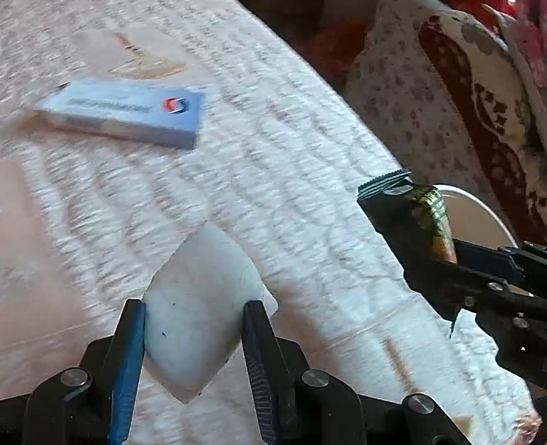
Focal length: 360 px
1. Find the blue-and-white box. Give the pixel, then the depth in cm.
(129, 114), 22.2cm
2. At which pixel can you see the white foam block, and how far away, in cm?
(198, 312), 11.0cm
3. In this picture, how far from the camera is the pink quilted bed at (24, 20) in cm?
29.7cm
